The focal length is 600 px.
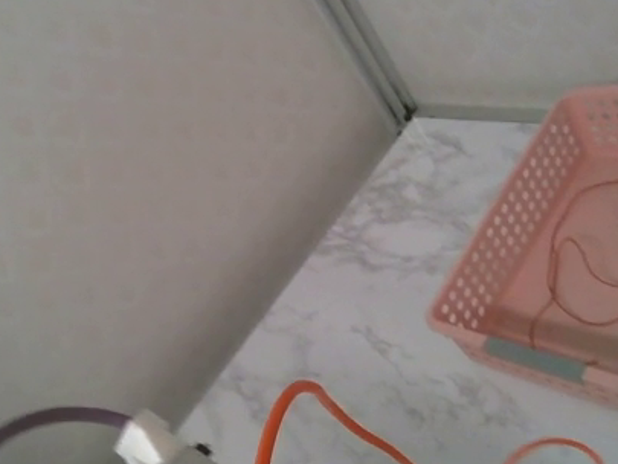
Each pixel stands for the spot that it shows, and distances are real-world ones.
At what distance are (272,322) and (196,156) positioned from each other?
235 mm

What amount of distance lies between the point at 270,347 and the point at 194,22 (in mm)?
406

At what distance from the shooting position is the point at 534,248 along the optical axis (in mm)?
633

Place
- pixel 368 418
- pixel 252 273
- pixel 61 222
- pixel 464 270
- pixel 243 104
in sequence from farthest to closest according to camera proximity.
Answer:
pixel 252 273 → pixel 243 104 → pixel 61 222 → pixel 368 418 → pixel 464 270

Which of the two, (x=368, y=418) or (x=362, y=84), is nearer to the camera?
(x=368, y=418)

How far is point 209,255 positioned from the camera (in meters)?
0.802

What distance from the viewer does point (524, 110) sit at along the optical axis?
0.790 meters

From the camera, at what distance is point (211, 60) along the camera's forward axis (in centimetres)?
75.1

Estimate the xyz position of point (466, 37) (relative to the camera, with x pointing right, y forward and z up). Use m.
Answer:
(0.189, 0.774, 0.236)

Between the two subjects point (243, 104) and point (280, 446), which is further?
point (243, 104)

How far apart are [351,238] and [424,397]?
10.56 inches

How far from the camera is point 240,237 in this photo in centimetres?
82.9

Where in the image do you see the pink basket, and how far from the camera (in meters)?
(490,319), 0.602 meters

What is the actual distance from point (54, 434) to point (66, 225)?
279 mm

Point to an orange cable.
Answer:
(373,441)

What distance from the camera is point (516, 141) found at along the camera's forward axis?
75.9 centimetres

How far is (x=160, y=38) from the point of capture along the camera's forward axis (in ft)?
2.305

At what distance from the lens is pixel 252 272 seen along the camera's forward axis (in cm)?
85.3

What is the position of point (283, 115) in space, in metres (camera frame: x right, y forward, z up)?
(-0.037, 0.839, 0.159)
